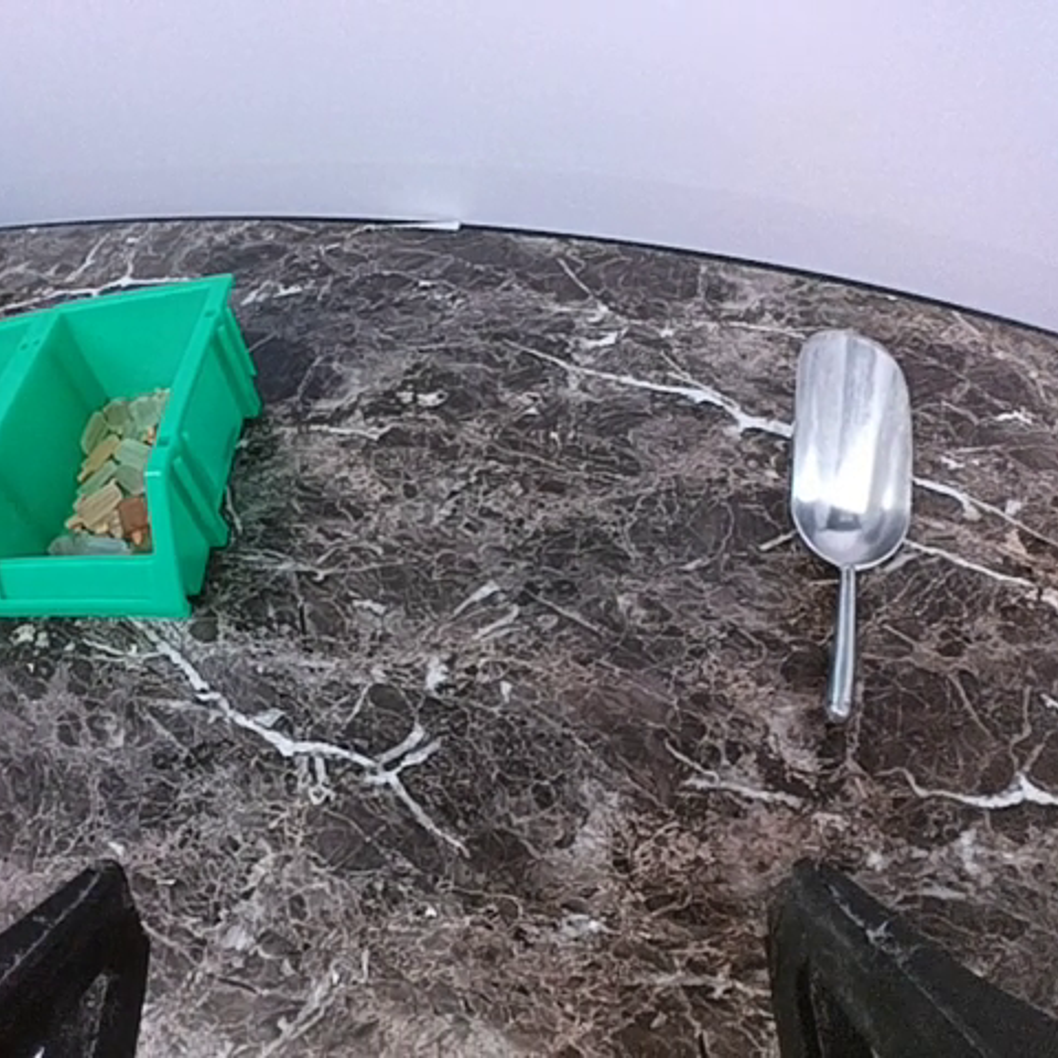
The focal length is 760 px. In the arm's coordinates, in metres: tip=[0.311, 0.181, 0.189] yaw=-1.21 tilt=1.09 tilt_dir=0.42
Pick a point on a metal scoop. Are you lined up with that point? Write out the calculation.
Metal scoop: pixel (854, 450)
Going straight down, the gripper lands at: (514, 978)
Gap right in the image ~ 0.159 m
Gap up in the image ~ 0.190 m
Image right, in the arm's axes = (cos(yaw), sin(yaw)) = (cos(-1.21), sin(-1.21)) = (0.353, -0.936)
Image up, in the arm's axes = (-sin(yaw), cos(yaw)) = (0.936, 0.353)
Move = gap right * image right + gap up * image up = 0.159 * (0.353, -0.936) + 0.190 * (0.936, 0.353) = (0.234, -0.082) m
New position = tip + move = (0.311, 0.181) + (0.234, -0.082) = (0.545, 0.099) m
Distance to move = sqrt(0.234**2 + (-0.082)**2) = 0.248 m
Lined up (within 0.02 m)? 0.248 >= 0.02, so no
